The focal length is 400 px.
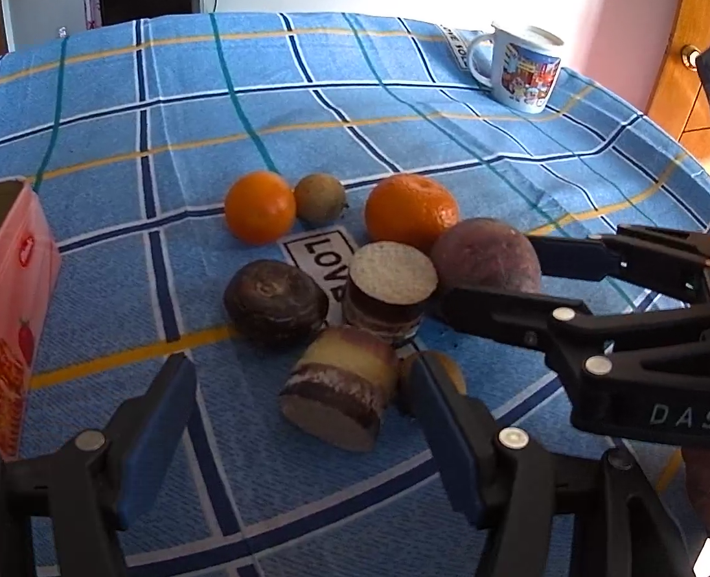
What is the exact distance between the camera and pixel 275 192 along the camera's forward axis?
175mm

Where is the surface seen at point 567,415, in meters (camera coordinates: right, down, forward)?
(0.093, 0.055, 0.148)

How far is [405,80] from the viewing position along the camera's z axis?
1.263ft

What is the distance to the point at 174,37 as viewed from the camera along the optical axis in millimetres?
292

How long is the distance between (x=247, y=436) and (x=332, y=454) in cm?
2.9

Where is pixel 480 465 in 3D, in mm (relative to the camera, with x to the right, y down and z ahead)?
(25, 34, 68)

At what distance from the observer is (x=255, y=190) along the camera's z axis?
0.171 m

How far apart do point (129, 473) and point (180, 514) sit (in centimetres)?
5.1

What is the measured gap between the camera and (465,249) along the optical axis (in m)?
0.147

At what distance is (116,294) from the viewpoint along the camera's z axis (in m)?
0.150

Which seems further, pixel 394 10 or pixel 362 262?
pixel 394 10

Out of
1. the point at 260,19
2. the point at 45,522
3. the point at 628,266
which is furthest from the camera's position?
the point at 260,19

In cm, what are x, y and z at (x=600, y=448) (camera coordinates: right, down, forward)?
(10.9, 7.1, 13.9)

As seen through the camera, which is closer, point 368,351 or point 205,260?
point 368,351

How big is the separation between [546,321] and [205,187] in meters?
0.187

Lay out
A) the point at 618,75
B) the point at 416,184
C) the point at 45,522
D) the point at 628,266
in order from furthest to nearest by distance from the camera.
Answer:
1. the point at 618,75
2. the point at 416,184
3. the point at 628,266
4. the point at 45,522

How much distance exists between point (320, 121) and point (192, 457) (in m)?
0.256

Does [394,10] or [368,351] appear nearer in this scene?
[368,351]

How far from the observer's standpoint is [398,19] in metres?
0.411

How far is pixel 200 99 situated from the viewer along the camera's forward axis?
284 millimetres

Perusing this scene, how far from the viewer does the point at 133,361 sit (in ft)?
0.430

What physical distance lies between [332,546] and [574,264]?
14.8 cm

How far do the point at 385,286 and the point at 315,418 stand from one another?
2.10 inches
